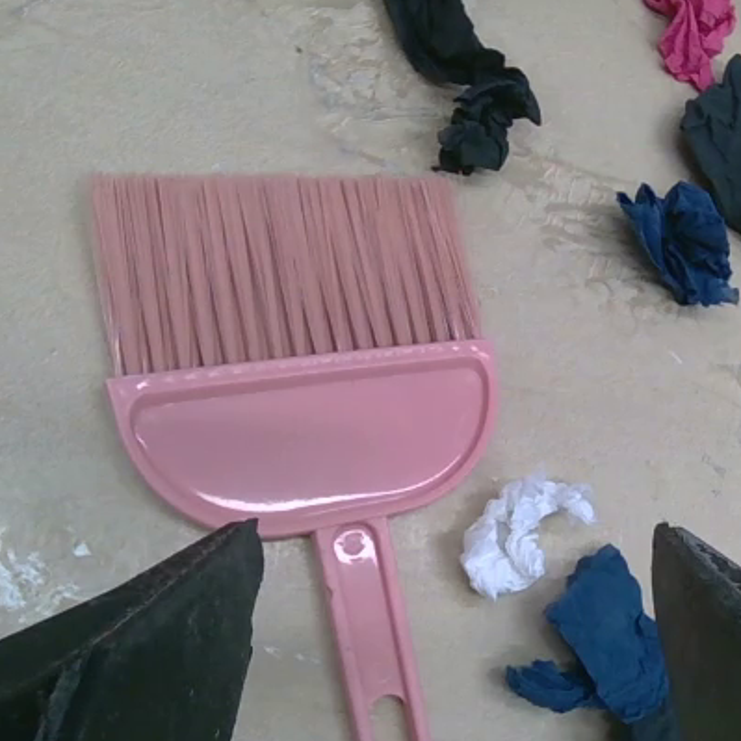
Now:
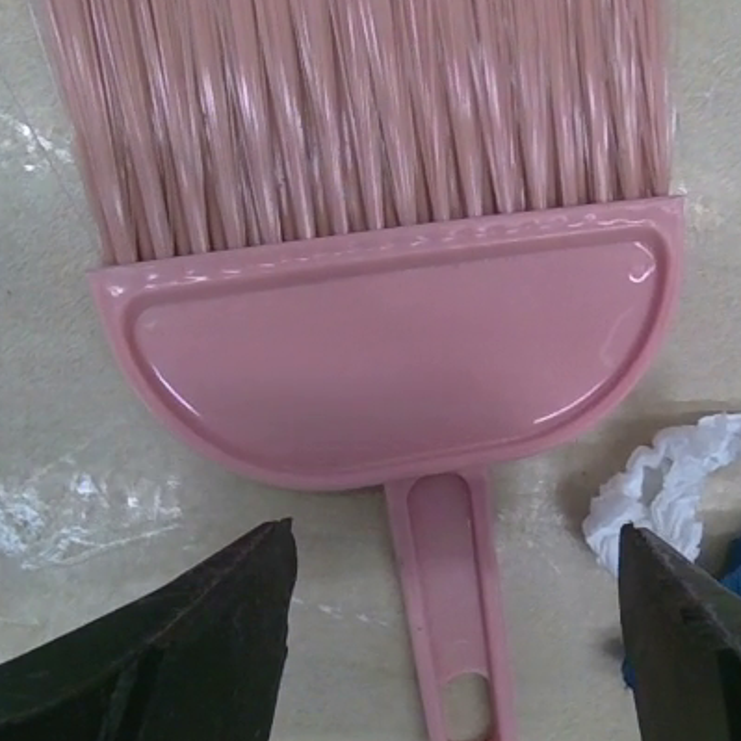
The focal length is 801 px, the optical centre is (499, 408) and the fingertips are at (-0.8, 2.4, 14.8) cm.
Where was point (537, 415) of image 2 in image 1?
[418, 480]
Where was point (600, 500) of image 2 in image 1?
[471, 536]
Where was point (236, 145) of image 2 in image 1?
[211, 305]
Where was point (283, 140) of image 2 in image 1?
[241, 302]
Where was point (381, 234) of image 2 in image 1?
[304, 359]
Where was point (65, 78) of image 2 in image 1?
[104, 263]
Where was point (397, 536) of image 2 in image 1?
[327, 574]
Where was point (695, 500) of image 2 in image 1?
[535, 538]
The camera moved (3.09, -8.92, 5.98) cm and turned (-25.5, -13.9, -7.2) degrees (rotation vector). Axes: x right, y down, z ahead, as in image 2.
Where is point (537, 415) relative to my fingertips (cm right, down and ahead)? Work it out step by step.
In image 1: (418, 480)
Lens distortion: small
With the camera's turn undone = (418, 480) rotated by (25.5, 13.9, 7.2) degrees = (632, 110)
Shift in y = 110 − 415 = -305 px
Pixels from centre = 110 − 408 = -298 px
Depth = (focal length × move down − pixels from centre × move ahead) / shift = (801 × (-8.92) − (-298) × 5.98) / (-305) = (-7144.92 − (-1782.04)) / (-305) = -5362.88 / (-305) = 17.6 cm
Right of the camera = (x − centre x) × depth / focal length = (537 − 499) × 17.6 / 801 = 0.8 cm
Down from the camera = (y − centre y) × depth / focal length = (415 − 408) × 17.6 / 801 = 0.2 cm
Offset = (right, down, depth) − fingertips = (0.8, 0.2, 17.6) − (-0.8, 2.4, 14.8) = (1.6, -2.2, 2.8) cm
Would the fingertips close on that exact spot? no
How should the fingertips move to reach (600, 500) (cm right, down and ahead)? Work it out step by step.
In image 1: (471, 536)
Lens distortion: small
With the camera's turn undone = (471, 536) rotated by (25.5, 13.9, 7.2) degrees = (680, 178)
Shift in y = 178 − 500 = -322 px
Pixels from centre = 178 − 408 = -230 px
Depth = (focal length × move down − pixels from centre × move ahead) / shift = (801 × (-8.92) − (-230) × 5.98) / (-322) = (-7144.92 − (-1375.4)) / (-322) = -5769.52 / (-322) = 17.9 cm
Right of the camera = (x − centre x) × depth / focal length = (600 − 499) × 17.9 / 801 = 2.3 cm
Down from the camera = (y − centre y) × depth / focal length = (500 − 408) × 17.9 / 801 = 2.1 cm
Offset = (right, down, depth) − fingertips = (2.3, 2.1, 17.9) − (-0.8, 2.4, 14.8) = (3.1, -0.3, 3.1) cm
Would the fingertips close on that exact spot? no
